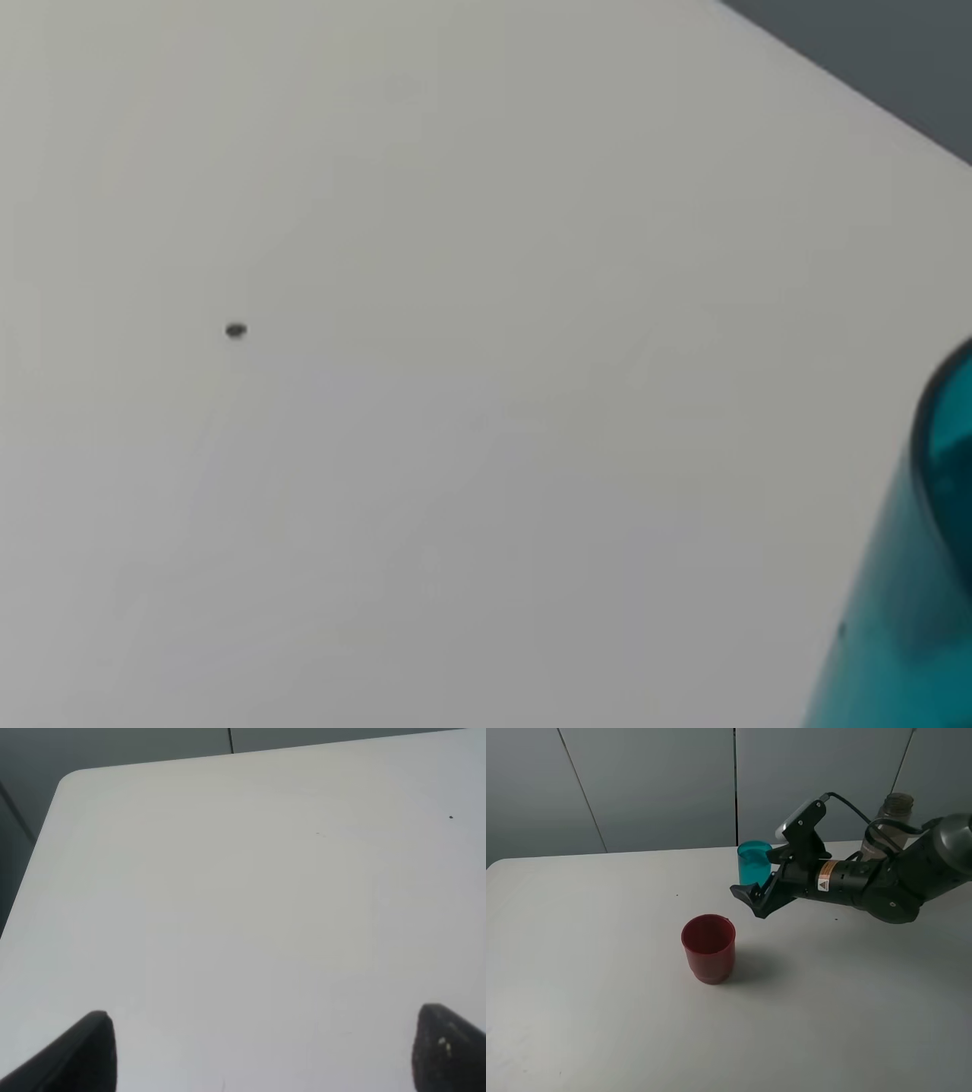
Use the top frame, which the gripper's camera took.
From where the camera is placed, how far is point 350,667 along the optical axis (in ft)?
0.85

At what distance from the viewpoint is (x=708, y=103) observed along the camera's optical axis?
36.8cm

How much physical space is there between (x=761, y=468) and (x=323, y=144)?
115 millimetres

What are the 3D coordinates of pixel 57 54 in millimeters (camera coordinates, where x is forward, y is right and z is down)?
(350, -91, -66)

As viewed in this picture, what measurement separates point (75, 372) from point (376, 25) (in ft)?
0.40

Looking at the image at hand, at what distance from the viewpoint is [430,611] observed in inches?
10.57

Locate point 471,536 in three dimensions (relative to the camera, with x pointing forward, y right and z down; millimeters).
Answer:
(280, -3, 29)

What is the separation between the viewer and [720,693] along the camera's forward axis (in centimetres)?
26.3

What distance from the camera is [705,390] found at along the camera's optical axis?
309mm

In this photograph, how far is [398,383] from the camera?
11.84 inches

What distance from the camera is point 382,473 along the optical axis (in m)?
0.29

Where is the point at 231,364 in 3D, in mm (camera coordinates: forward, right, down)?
(298, -46, 0)

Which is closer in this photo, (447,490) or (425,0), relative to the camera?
(447,490)

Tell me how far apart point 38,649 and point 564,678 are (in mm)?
82

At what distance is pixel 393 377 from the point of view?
0.30 meters

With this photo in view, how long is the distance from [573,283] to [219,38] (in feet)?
0.33

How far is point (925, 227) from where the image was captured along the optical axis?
34.8 centimetres

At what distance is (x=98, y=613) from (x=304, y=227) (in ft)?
0.32

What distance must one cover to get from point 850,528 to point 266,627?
0.10m

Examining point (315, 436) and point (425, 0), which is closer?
point (315, 436)
